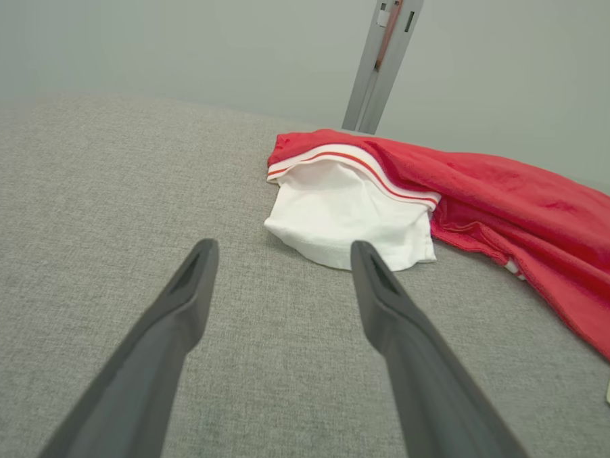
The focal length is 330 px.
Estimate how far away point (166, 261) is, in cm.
20.6
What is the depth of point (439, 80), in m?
0.672
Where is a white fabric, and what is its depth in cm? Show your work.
Position in the image: (332, 210)
Opposite edges: (276, 199), (431, 239)
Size in the image = sqrt((431 - 276)^2 + (239 - 199)^2) = 160 px
Physical size: about 11.7 cm
Depth = focal length * physical size / size in the image = 330 * 11.7 / 160 = 24.1 cm
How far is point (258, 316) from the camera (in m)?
0.187
